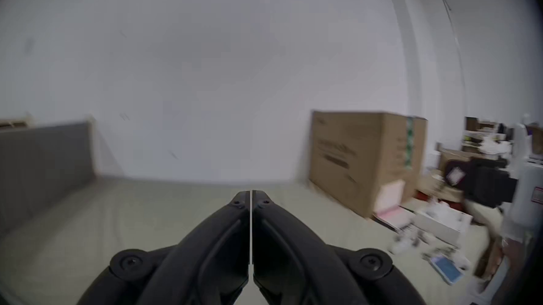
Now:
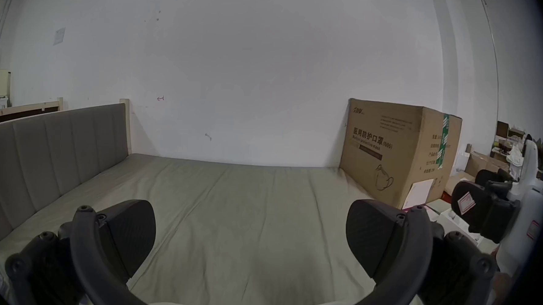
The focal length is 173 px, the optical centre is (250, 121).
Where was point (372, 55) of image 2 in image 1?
[333, 68]
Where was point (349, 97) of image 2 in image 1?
[312, 109]
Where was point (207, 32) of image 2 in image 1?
[171, 50]
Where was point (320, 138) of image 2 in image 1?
[286, 152]
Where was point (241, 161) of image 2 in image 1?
[207, 179]
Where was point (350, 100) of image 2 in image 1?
[313, 112]
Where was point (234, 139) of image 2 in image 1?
[199, 157]
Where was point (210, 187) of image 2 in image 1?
[176, 207]
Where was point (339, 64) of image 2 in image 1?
[301, 78]
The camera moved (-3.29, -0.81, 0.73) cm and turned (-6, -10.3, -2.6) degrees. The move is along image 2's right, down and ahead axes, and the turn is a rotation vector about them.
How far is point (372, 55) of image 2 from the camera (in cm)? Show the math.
Same point in image 1: (333, 68)
Lens distortion: too large to triangulate
Depth ~ 102.8 cm
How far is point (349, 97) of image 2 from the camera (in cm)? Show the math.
Same point in image 1: (312, 109)
Lens distortion: too large to triangulate
Depth ~ 107.7 cm
